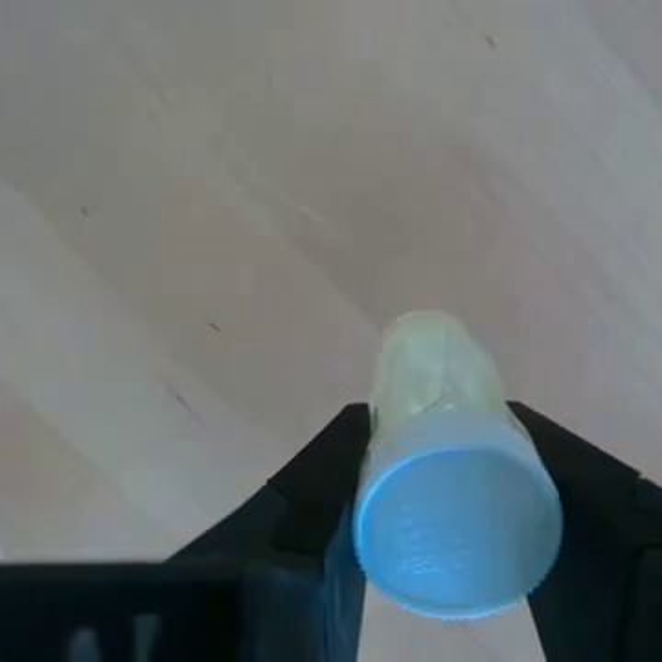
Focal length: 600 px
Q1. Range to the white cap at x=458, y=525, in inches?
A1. 3

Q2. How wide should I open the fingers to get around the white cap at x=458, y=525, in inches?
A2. 1

